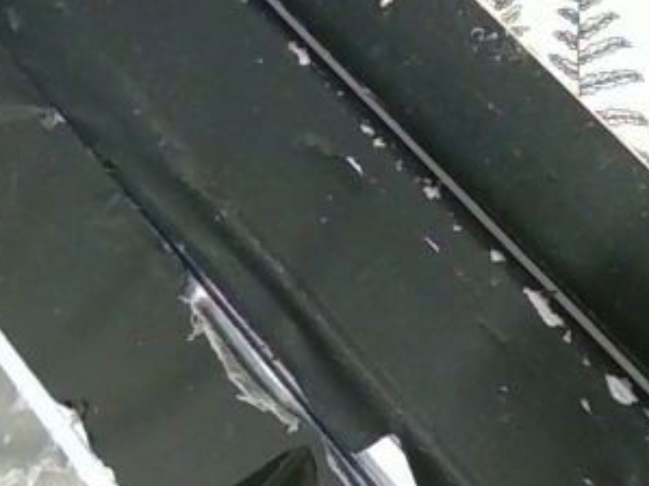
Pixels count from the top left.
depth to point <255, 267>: 24.5 centimeters
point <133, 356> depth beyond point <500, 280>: 4.9 centimeters
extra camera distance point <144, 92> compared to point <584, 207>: 6.2 centimeters
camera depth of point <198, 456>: 24.5 centimeters
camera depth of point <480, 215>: 21.5 centimeters
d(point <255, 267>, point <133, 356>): 4.3 centimeters
